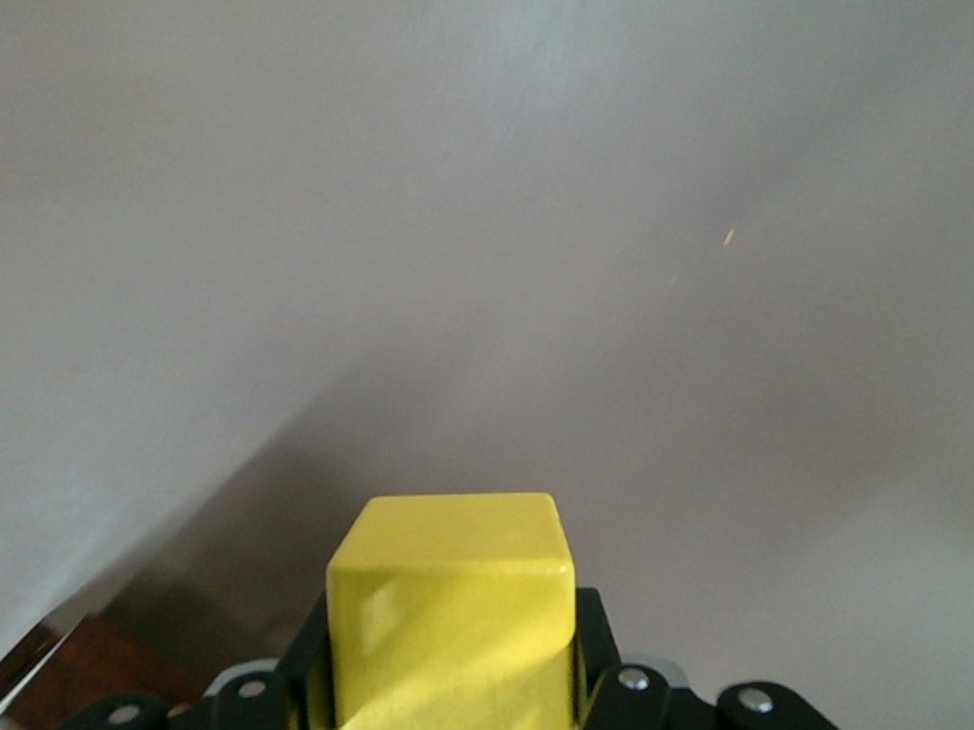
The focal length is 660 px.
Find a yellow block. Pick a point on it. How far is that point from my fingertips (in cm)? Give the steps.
Where the fingertips would meet: pixel (458, 620), depth: about 16.4 cm
Yellow block: pixel (451, 589), depth: about 12.8 cm
Forward = object depth - fingertip depth = 12.8 - 16.4 = -3.6 cm
Right of the fingertips: about 0.1 cm
Down from the fingertips: about -1.9 cm
Straight-line distance = sqrt(forward^2 + right^2 + down^2) = sqrt((-3.6)^2 + 0.1^2 + (-1.9)^2) = 4.1 cm
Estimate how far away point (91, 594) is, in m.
0.440
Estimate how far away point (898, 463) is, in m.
0.485
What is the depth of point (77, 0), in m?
0.359
